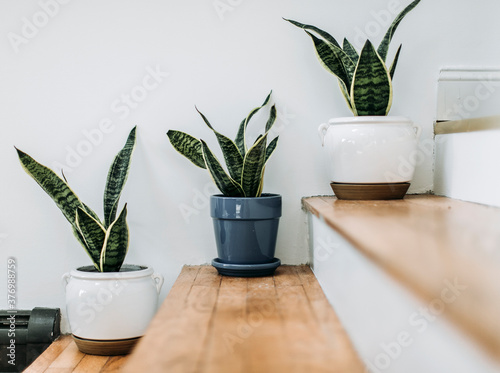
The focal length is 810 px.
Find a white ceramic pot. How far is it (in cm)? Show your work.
Location: (111, 302)
Endpoints: (66, 308), (157, 295)
Size in pixels = √((157 - 66)² + (308 - 295)²) = 92 px
True size ≈ 20.4 cm
Distance from the camera = focal length · true size / size in pixels = 810 · 20.4 / 92 = 179.6 cm
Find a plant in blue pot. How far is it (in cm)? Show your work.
Location: (239, 195)
Endpoints: (197, 109), (253, 275)
Size in pixels = √((253 - 197)² + (275 - 109)²) = 175 px
True size ≈ 38.6 cm
Distance from the camera = focal length · true size / size in pixels = 810 · 38.6 / 175 = 178.7 cm
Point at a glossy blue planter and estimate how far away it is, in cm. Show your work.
Location: (246, 233)
Endpoints: (245, 197), (247, 274)
Size in pixels = √((247 - 245)² + (274 - 197)²) = 77 px
True size ≈ 16.9 cm
Distance from the camera = focal length · true size / size in pixels = 810 · 16.9 / 77 = 177.8 cm
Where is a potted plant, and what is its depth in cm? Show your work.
Location: (108, 279)
Endpoints: (64, 177), (122, 353)
Size in pixels = √((122 - 64)² + (353 - 177)²) = 185 px
True size ≈ 41.4 cm
Distance from the camera = focal length · true size / size in pixels = 810 · 41.4 / 185 = 181.3 cm
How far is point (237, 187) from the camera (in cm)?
181.4
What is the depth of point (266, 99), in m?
1.934
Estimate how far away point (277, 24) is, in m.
1.980
